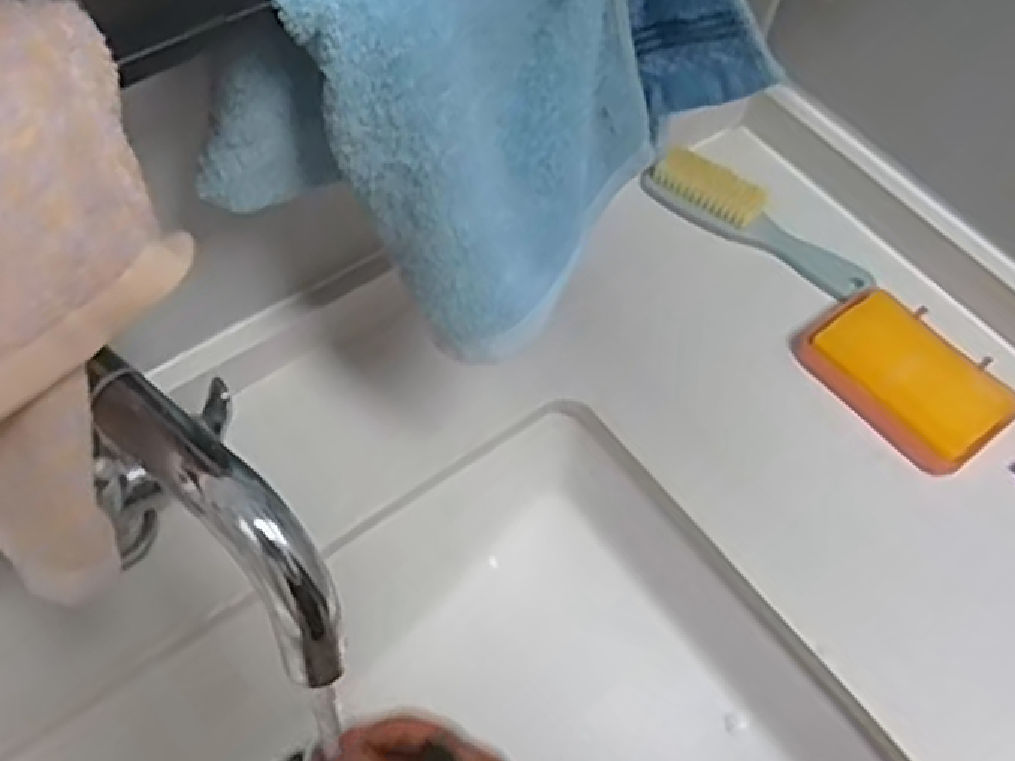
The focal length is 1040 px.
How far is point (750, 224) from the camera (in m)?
0.683
